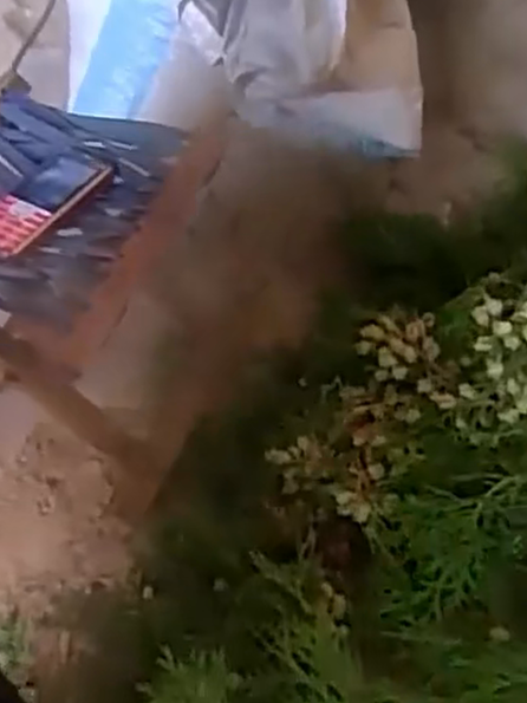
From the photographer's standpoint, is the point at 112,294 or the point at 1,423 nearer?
the point at 112,294

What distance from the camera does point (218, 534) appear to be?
0.66 m

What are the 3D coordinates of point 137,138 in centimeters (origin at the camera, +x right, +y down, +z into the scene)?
(-10.5, -17.7, 70.9)

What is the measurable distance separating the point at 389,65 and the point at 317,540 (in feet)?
1.46

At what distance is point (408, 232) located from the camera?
0.90 meters

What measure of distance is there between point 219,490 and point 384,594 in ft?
0.55

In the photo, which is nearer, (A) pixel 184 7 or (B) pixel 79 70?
(A) pixel 184 7

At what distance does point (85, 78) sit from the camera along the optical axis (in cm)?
101.3

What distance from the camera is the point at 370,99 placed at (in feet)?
2.55

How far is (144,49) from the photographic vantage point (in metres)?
0.96

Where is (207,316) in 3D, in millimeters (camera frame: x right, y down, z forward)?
(-56, -36, 872)

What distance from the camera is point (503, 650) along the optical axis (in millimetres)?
517

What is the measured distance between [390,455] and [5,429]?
1.249 feet

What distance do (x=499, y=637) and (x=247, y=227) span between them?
1.678ft

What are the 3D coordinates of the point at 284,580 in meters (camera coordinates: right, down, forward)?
(0.013, 0.144, 0.583)

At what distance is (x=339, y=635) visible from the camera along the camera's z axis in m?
0.58

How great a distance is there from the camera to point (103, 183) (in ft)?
2.25

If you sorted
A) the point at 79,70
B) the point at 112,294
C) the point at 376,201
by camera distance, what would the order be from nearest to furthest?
the point at 112,294
the point at 376,201
the point at 79,70

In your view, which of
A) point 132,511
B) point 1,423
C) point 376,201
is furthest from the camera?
point 376,201

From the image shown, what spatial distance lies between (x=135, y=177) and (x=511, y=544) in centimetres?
38.1

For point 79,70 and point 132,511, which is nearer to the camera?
point 132,511

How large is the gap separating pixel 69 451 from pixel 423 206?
457 mm

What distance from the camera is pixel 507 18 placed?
91.2cm
